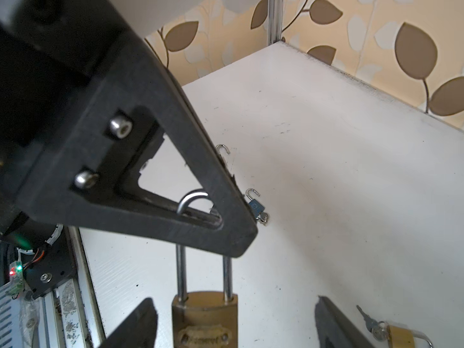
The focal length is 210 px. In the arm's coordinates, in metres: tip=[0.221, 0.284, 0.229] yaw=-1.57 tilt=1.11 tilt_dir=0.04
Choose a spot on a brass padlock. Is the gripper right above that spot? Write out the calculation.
Brass padlock: pixel (204, 327)
Going straight down, the gripper lands at: (234, 309)
Gap right in the picture: about -0.013 m
Gap up in the picture: about -0.006 m
Picture right, in the arm's axes = (cos(yaw), sin(yaw)) = (cos(-1.57), sin(-1.57)) = (0.001, -1.000)
Picture up, in the arm's axes = (-sin(yaw), cos(yaw)) = (1.000, 0.001)
Move = gap right * picture right + gap up * picture up = -0.013 * (0.001, -1.000) + (-0.006) * (1.000, 0.001) = (-0.006, 0.013) m
Target = tip + move = (0.221, 0.284) + (-0.006, 0.013) = (0.215, 0.297) m
Length of the move = sqrt((-0.006)^2 + 0.013^2) = 0.014 m
Lined up (within 0.02 m)? 0.014 < 0.02, so yes
